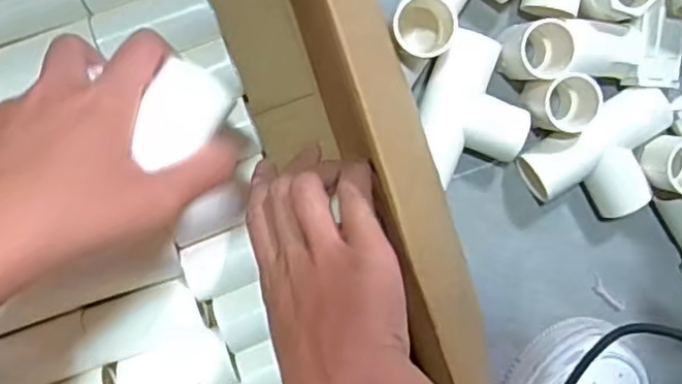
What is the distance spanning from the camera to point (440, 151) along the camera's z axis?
0.445 m

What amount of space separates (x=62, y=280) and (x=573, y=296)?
1.112ft

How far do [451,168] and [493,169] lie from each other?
43 millimetres

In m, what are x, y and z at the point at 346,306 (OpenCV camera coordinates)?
(0.002, 0.048, 0.297)

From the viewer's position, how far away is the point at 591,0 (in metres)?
0.436

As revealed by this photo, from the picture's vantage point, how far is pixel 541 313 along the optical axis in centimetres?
50.0

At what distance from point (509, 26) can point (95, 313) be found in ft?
1.051

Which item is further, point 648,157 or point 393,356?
point 648,157

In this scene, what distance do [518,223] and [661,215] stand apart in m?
0.102

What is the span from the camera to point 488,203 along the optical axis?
1.580ft

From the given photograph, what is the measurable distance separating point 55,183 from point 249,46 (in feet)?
0.692

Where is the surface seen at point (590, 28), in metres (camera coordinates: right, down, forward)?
(0.159, -0.104, 0.433)

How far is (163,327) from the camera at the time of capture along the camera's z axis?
431mm

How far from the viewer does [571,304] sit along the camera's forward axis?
49.9 centimetres

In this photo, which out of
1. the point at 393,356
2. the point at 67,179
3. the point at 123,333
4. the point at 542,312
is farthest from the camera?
the point at 542,312

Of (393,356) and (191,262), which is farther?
(191,262)

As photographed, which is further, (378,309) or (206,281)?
(206,281)

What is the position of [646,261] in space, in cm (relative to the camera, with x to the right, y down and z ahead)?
(22.1, 5.0, 50.3)

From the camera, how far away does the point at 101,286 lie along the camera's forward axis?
1.389 feet

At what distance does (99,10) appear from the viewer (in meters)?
0.395

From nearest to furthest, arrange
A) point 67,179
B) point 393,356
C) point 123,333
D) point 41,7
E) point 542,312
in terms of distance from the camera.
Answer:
point 67,179
point 393,356
point 41,7
point 123,333
point 542,312

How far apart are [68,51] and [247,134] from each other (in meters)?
0.121

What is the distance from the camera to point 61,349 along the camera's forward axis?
1.389 feet
